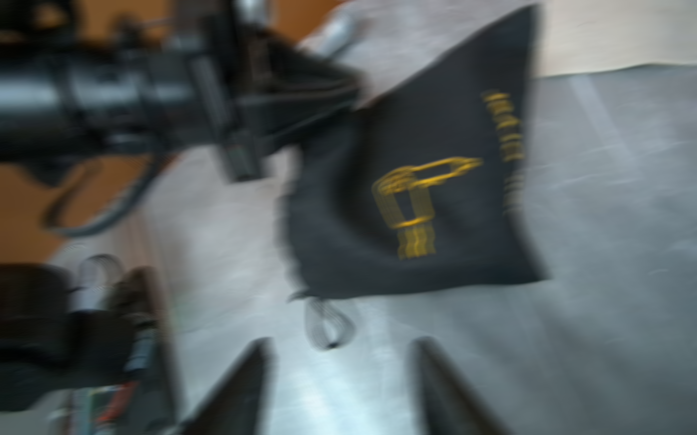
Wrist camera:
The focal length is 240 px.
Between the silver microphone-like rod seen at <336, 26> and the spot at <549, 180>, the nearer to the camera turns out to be the spot at <549, 180>.
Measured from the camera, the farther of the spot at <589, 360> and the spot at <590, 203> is the spot at <590, 203>.
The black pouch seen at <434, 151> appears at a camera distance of 6.8 inches.
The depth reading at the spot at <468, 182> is 6.1 inches.
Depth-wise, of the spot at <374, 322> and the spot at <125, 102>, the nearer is the spot at <125, 102>.
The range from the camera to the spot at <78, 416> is 9.0 inches.
